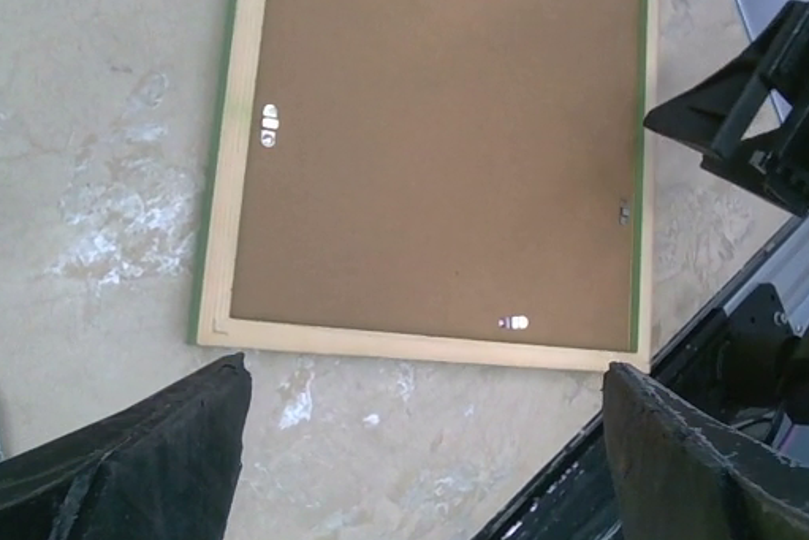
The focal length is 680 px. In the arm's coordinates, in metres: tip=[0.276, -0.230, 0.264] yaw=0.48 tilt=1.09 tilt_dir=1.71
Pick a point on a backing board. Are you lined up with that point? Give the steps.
Backing board: at (431, 228)
Spot straight below the gripper: (186, 367)
Error right in the picture ≈ 0.142 m
Error up in the picture ≈ 0.088 m
Picture right, in the arm's axes = (cos(yaw), sin(yaw)) = (cos(0.48), sin(0.48)) = (0.887, 0.462)
Picture up, in the arm's axes = (-sin(yaw), cos(yaw)) = (-0.462, 0.887)
Move = error right × picture right + error up × picture up = 0.142 × (0.887, 0.462) + 0.088 × (-0.462, 0.887) = (0.085, 0.144) m
Goal = tip + move = (0.276, -0.230) + (0.085, 0.144) = (0.361, -0.086) m
Length of the move = √(0.085² + 0.144²) = 0.167 m
Lined up (within 0.02 m)? 0.167 ≥ 0.02, so no
